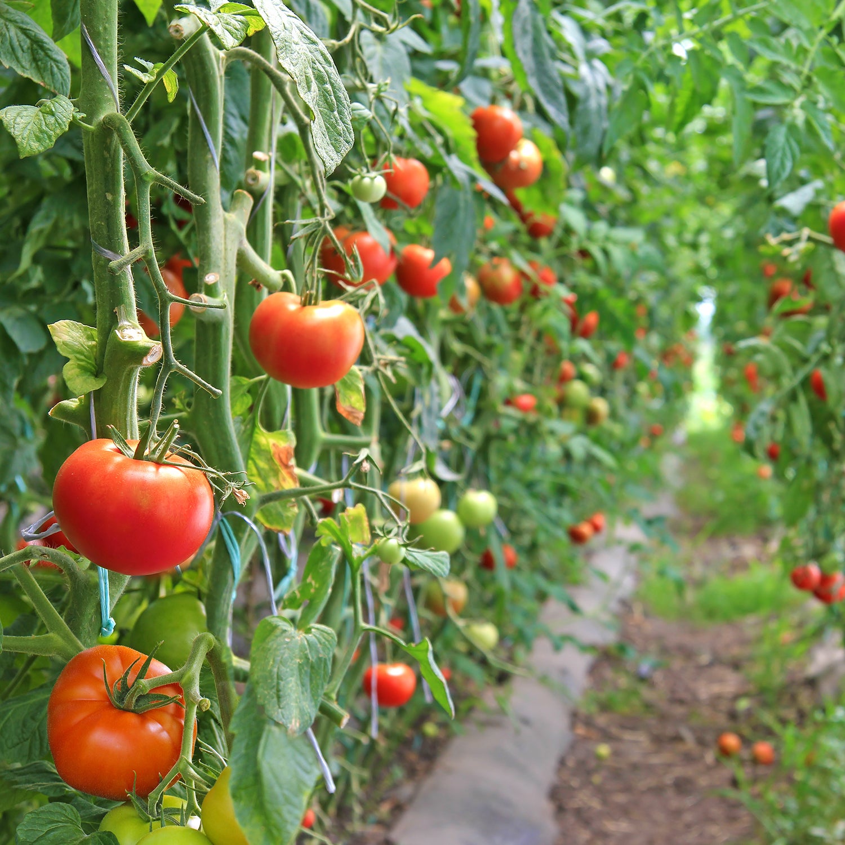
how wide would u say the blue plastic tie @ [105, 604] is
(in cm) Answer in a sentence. The blue plastic tie @ [105, 604] has a width of 0.6 cm.
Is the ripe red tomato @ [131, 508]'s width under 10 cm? Yes.
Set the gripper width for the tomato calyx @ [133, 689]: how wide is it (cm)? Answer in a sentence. Width-wise, the tomato calyx @ [133, 689] comes in at 4.4 cm.
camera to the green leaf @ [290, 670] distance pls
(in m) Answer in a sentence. Along the camera's viewing axis, the green leaf @ [290, 670] is 0.652 m out.
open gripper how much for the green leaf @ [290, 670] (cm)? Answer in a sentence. In reality, the green leaf @ [290, 670] is 4.2 cm wide.
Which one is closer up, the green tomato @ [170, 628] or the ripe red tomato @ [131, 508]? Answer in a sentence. Of the green tomato @ [170, 628] and the ripe red tomato @ [131, 508], nearest the camera position is the ripe red tomato.
